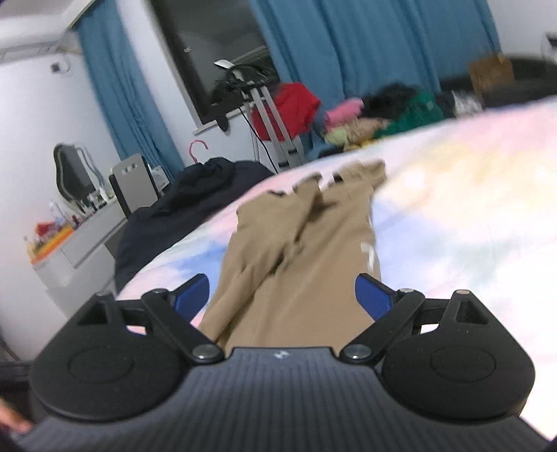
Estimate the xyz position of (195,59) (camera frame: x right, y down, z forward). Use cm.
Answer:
(-69.5, -123.7, 167.1)

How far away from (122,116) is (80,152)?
0.481 meters

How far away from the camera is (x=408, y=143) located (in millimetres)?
569

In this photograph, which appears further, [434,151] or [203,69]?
[203,69]

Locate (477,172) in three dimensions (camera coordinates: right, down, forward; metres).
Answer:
(0.371, -0.086, 0.389)

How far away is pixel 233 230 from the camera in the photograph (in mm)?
559

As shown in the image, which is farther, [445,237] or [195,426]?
[445,237]

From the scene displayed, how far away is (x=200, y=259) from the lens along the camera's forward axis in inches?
19.92

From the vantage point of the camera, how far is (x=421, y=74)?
131.6cm

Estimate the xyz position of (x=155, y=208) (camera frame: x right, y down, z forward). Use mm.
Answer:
(-336, -23, 619)

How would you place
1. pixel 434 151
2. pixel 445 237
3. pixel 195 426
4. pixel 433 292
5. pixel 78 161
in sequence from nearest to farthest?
pixel 195 426 → pixel 433 292 → pixel 445 237 → pixel 434 151 → pixel 78 161

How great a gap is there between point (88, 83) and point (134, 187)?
4.538ft

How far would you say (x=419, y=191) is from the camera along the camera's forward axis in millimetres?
412

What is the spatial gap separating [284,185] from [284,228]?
0.281 metres

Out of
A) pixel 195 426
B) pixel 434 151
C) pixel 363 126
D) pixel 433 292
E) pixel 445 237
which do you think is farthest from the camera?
pixel 363 126

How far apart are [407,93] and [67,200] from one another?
2.212 meters

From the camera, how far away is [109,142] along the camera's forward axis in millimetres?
1890

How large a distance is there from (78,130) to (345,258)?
7.372ft

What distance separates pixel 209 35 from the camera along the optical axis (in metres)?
1.568

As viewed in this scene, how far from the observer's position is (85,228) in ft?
3.458

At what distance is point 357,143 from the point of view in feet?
3.918

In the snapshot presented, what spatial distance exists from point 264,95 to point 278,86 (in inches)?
4.15

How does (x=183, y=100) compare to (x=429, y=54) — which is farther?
(x=183, y=100)
